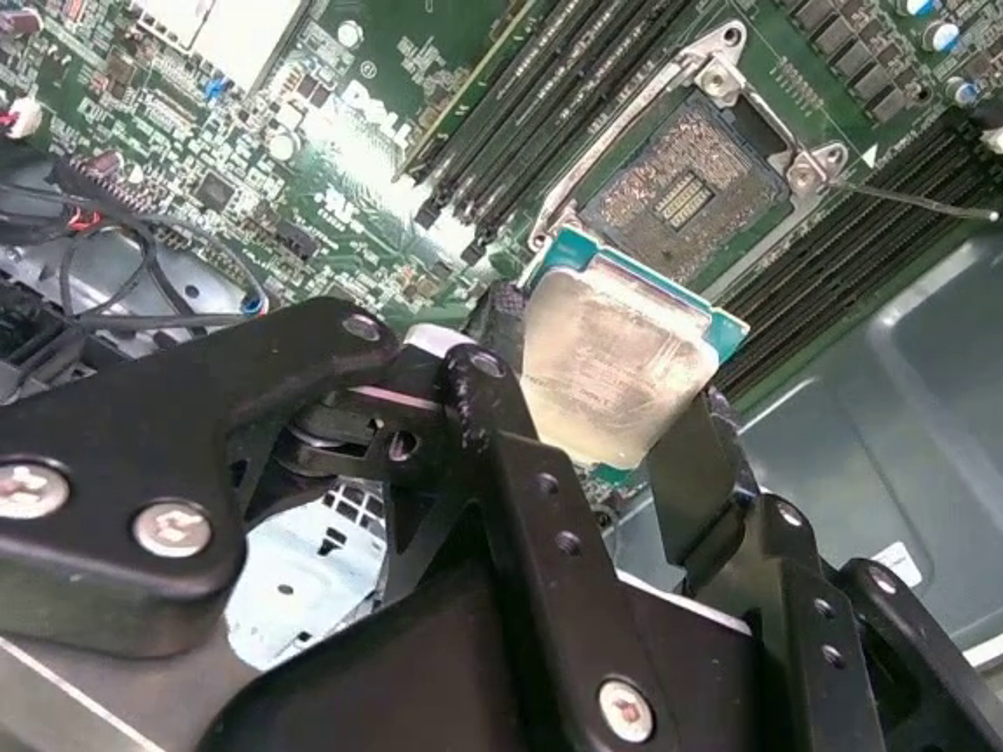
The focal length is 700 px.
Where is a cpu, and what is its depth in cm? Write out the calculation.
Location: (611, 374)
Endpoints: (523, 312), (685, 406)
Span in the image = sqrt((685 - 523)^2 + (406 - 312)^2) = 187 px
Real span: about 4.1 cm
Depth = focal length * real span / span in the image = 700 * 4.1 / 187 = 15.3 cm
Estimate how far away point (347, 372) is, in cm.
9.7
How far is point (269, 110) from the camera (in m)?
0.24
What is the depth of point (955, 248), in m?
0.26
